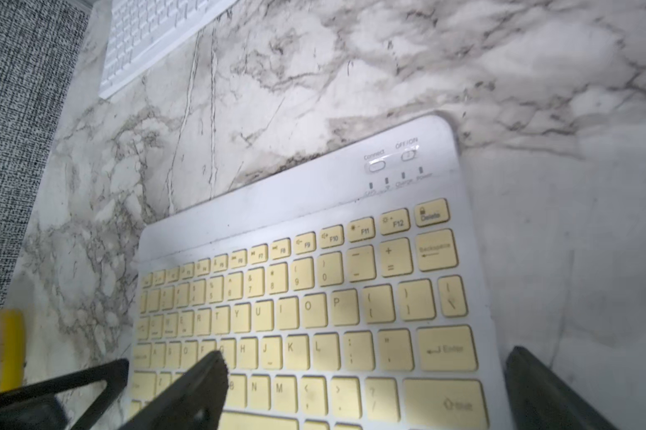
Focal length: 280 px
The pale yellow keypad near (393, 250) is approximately 1.4 centimeters in width.
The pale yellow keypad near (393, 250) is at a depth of 11.8 centimeters.
